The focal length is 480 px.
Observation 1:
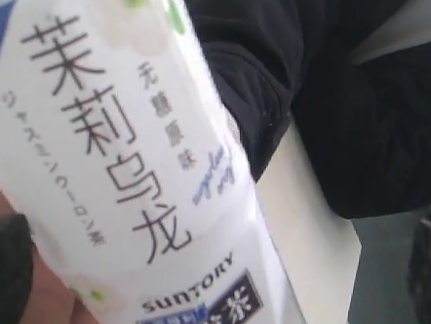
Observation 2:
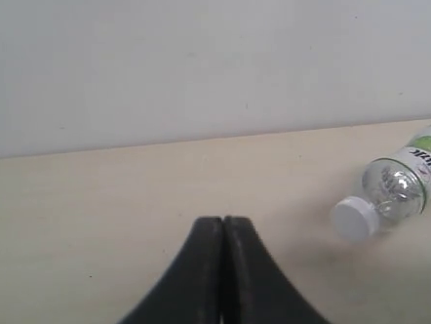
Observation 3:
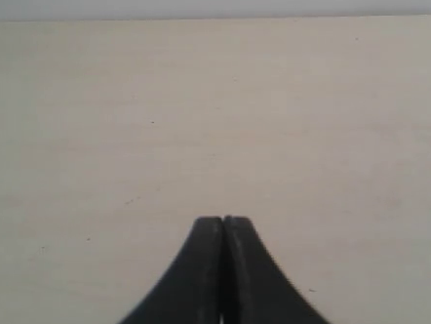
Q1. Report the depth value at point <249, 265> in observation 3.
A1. 3.6 inches.

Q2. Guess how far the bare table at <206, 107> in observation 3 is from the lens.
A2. 19.6 inches.

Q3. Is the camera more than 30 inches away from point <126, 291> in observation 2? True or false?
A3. False.

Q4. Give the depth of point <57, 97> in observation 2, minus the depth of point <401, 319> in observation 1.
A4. -82.0 inches.

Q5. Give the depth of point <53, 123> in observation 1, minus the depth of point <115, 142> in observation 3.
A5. -14.0 inches.

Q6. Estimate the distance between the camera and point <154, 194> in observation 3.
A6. 15.4 inches.

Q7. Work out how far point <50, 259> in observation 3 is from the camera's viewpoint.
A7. 13.4 inches.

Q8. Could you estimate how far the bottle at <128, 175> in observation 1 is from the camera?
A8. 4.0 inches.

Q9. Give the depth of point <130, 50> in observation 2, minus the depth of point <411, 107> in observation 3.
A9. 5.1 inches.

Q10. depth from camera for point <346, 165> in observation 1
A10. 21.9 inches.

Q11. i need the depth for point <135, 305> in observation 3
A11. 12.4 inches.

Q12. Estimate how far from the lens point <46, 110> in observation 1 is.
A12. 3.6 inches.

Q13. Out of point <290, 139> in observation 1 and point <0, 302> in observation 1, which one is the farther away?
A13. Point <290, 139> in observation 1.

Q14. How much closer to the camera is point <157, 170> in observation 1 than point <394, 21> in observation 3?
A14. 23.0 inches.

